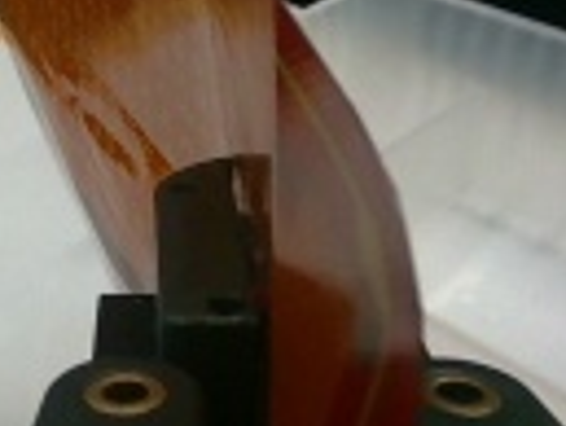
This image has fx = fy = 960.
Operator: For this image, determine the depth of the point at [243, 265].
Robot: Along the camera's viewing axis, the point at [243, 265] is 3.6 in out.
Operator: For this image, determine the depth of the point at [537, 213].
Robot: Along the camera's viewing axis, the point at [537, 213] is 17.4 in out.
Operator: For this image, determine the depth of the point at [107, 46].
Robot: Along the camera's viewing axis, the point at [107, 46] is 5.4 in out.
